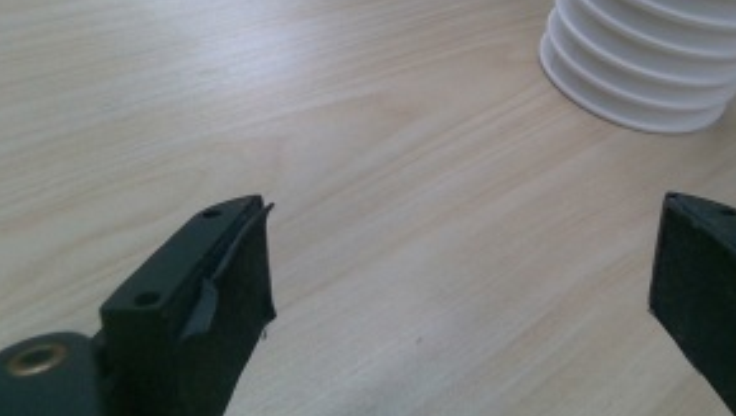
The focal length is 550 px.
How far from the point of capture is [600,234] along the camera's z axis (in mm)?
186

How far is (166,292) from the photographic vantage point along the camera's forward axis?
0.068 metres

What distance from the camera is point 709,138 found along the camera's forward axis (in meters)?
0.222

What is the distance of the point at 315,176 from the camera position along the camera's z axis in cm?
19.5

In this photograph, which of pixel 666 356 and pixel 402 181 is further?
pixel 402 181

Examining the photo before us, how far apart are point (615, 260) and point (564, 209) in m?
0.025

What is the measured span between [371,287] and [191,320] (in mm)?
101

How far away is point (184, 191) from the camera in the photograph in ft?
0.613

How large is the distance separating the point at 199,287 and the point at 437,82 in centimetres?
17.8

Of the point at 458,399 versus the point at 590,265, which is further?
the point at 590,265

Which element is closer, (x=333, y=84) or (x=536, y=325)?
(x=536, y=325)

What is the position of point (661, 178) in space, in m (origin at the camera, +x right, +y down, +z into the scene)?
(0.114, -0.011, 0.205)

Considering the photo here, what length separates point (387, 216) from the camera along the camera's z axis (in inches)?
7.29

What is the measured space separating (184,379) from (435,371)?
0.097 metres

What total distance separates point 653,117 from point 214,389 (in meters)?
0.205

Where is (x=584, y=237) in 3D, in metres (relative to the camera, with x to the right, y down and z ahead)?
(0.075, 0.010, 0.185)

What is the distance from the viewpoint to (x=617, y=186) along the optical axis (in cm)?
20.1

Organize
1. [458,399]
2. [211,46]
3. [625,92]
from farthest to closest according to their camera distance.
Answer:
[211,46] → [625,92] → [458,399]

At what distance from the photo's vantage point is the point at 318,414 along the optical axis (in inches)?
5.66

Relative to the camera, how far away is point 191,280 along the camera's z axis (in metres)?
0.073

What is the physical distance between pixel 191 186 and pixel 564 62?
156mm

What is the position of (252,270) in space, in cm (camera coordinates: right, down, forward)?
(-1.8, 1.0, 9.0)

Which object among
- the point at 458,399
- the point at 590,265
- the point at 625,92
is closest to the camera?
the point at 458,399
